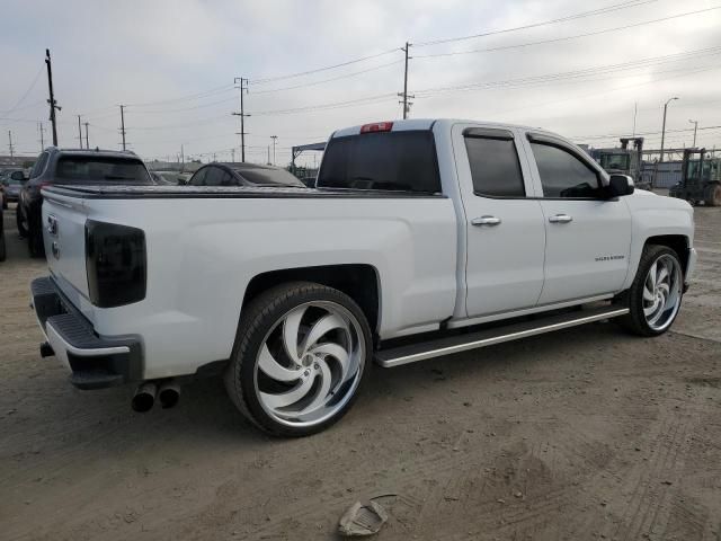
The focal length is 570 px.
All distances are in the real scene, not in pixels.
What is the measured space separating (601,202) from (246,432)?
3348mm

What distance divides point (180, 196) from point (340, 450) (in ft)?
5.26

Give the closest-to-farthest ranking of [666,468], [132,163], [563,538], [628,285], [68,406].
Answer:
[563,538] → [666,468] → [68,406] → [628,285] → [132,163]

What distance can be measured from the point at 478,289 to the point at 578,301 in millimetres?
1308

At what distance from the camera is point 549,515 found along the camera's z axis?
2570 mm

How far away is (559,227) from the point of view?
14.0 ft

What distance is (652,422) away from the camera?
353cm

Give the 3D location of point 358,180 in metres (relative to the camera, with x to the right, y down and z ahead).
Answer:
(-0.01, -0.73, 4.59)

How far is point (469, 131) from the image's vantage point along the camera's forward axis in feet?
13.0

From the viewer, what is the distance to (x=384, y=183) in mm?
4328

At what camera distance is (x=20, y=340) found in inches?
197

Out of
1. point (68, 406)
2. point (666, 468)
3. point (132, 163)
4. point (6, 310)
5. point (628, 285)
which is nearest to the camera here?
point (666, 468)

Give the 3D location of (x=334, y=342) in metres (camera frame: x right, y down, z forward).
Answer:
(-0.16, 0.44, 3.49)

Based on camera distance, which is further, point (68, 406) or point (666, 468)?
point (68, 406)

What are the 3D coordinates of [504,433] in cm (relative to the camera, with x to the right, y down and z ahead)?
(85, 97, 337)

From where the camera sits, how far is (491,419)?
3.55 m

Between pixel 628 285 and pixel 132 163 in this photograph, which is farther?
pixel 132 163

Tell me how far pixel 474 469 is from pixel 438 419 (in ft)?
2.01

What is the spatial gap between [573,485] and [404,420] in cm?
106

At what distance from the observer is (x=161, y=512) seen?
2.56 metres

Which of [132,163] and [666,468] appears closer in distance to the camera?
[666,468]

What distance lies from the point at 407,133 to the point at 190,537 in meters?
2.94

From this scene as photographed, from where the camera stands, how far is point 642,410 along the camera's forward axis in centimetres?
370
